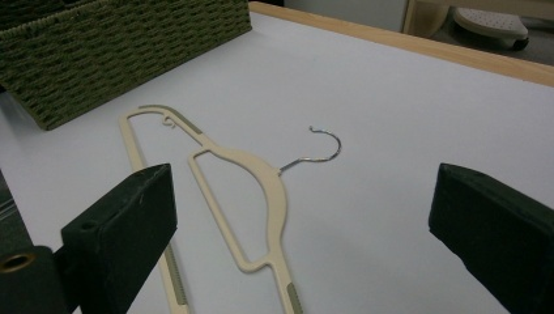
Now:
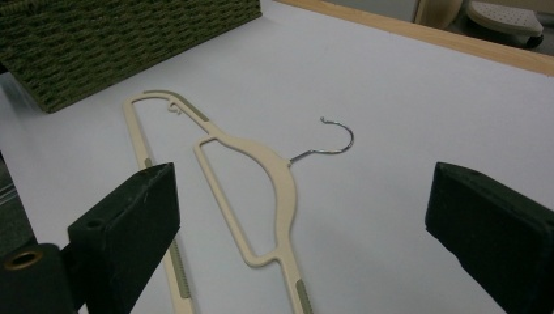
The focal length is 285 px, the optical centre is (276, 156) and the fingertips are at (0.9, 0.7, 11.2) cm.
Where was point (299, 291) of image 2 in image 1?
[290, 294]
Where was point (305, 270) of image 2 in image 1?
[295, 273]
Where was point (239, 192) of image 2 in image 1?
[232, 202]
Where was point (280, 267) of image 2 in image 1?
[272, 272]
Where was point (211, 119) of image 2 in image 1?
[204, 132]
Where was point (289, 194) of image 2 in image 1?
[280, 201]
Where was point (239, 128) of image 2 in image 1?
[231, 140]
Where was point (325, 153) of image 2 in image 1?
[314, 161]
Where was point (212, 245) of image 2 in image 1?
[207, 253]
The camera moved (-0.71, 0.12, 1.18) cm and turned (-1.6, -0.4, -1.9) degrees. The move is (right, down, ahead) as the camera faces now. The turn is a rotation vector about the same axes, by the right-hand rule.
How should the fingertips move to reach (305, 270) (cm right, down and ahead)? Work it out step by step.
In image 1: (295, 273)
Lens distortion: small, but the point shifts too little to triangulate reliably
Depth by eye ~ 20.2 cm
Right of the camera = (x - centre x) * depth / focal length = (305 - 276) * 20.2 / 285 = 2.1 cm
Down from the camera = (y - centre y) * depth / focal length = (270 - 156) * 20.2 / 285 = 8.1 cm
From the fingertips = (right, down, depth) - fingertips = (2.1, 8.1, 20.2) - (0.9, 0.7, 11.2) = (1.2, 7.4, 9.0) cm
Is that point where the fingertips would close? no
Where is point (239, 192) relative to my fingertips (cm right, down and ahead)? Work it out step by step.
In image 1: (232, 202)
Lens distortion: small
Without the rotation = (232, 202) rotated by (1.6, 0.4, 1.9) degrees = (233, 192)
Disparity in x = 233 - 239 = -6 px, too small to triangulate
Depth by eye ~ 25.4 cm
Right of the camera = (x - centre x) * depth / focal length = (239 - 276) * 25.4 / 285 = -3.3 cm
Down from the camera = (y - centre y) * depth / focal length = (192 - 156) * 25.4 / 285 = 3.2 cm
From the fingertips = (right, down, depth) - fingertips = (-3.3, 3.2, 25.4) - (0.9, 0.7, 11.2) = (-4.2, 2.5, 14.2) cm
Is that point where the fingertips would close? no
